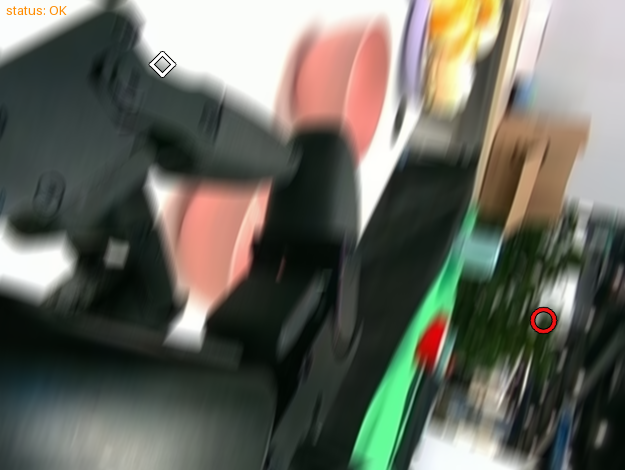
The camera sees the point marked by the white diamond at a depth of 0.9 feet.
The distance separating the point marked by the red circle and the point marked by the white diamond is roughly 13.3 feet.
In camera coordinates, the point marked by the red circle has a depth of 12.7 feet.
